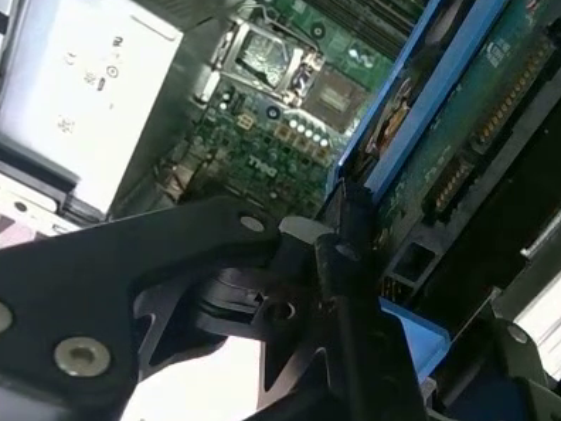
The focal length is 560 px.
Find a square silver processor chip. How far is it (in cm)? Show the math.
Location: (336, 97)
Edge pixels: (322, 119), (347, 78)
Span in pixels = sqrt((347 - 322)^2 + (119 - 78)^2) = 48 px
Real span: about 3.9 cm
Distance = focal length * real span / span in pixels = 560 * 3.9 / 48 = 45.5 cm
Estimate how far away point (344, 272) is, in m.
0.110
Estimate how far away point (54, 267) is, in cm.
8.0
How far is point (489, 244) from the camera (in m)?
0.120
